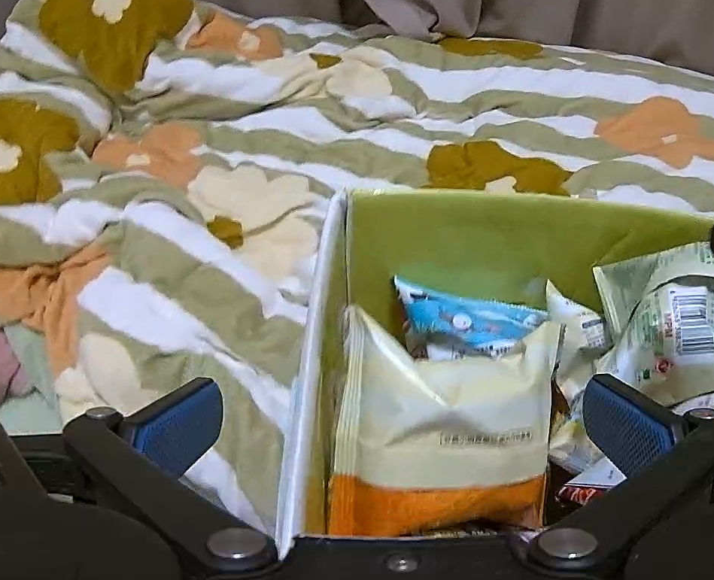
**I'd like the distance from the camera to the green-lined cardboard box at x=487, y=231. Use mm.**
306 mm

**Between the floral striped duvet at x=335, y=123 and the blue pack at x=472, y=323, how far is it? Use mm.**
681 mm

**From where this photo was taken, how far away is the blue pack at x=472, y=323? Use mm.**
281 mm

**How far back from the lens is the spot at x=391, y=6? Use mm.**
1086 mm

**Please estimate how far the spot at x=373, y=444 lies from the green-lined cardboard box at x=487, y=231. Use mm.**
151 mm

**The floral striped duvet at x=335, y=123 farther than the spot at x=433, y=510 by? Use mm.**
689 mm

